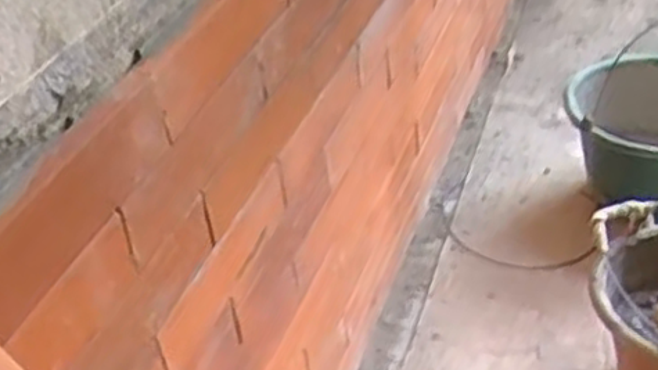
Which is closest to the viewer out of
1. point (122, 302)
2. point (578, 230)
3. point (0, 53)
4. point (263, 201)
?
point (0, 53)

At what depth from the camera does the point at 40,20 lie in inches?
21.77

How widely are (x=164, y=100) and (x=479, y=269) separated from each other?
0.772 metres

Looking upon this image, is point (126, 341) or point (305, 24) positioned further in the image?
point (305, 24)

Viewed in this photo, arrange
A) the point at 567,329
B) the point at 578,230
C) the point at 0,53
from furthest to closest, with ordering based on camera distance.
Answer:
the point at 578,230 → the point at 567,329 → the point at 0,53

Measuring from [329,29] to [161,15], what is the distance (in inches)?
11.95

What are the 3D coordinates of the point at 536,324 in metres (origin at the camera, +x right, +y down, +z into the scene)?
(0.281, 0.190, 1.235)

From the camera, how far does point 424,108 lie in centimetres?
141.7

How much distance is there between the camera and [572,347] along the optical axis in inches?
46.96

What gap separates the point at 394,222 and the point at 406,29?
0.921ft

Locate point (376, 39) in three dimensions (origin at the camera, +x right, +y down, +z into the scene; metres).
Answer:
(0.057, -0.176, 1.104)

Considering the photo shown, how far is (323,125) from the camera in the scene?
3.180ft

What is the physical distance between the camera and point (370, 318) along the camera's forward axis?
126.9 cm

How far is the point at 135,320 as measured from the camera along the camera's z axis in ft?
2.171

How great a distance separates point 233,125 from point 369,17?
345 mm

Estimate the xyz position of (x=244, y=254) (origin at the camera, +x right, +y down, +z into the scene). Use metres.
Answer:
(-0.076, 0.062, 0.822)

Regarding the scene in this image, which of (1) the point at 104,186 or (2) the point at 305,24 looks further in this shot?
(2) the point at 305,24

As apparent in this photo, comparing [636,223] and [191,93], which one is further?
[636,223]

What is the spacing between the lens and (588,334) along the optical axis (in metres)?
1.202

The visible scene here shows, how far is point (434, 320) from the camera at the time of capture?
1250 mm

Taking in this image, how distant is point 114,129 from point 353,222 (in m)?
0.566

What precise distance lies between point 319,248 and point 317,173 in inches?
3.70

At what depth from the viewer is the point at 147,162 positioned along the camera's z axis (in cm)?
63.5
